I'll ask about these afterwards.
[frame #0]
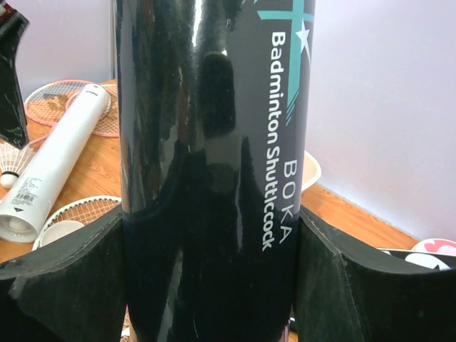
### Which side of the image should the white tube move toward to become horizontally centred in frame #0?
right

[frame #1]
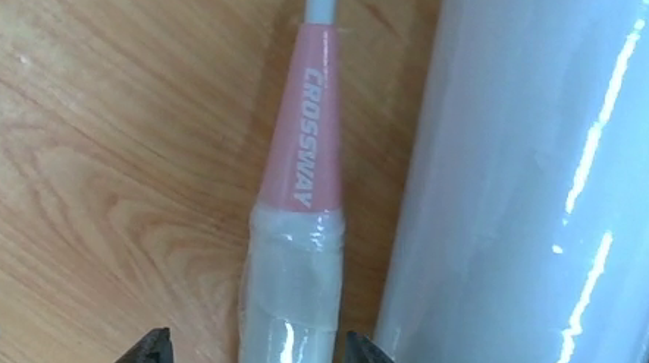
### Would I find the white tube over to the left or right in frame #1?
right

